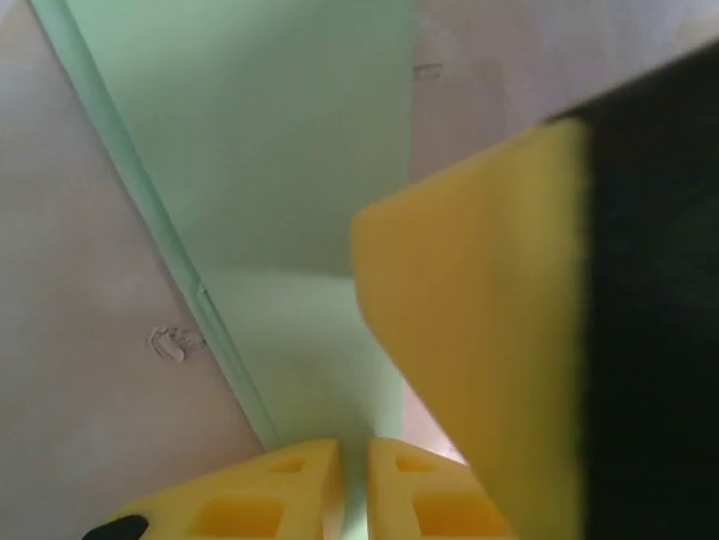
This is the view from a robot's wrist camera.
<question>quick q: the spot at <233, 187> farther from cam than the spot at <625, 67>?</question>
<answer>Nope</answer>
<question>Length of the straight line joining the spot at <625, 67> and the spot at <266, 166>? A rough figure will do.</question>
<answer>8 centimetres</answer>
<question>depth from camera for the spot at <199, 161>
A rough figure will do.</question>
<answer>8 centimetres</answer>
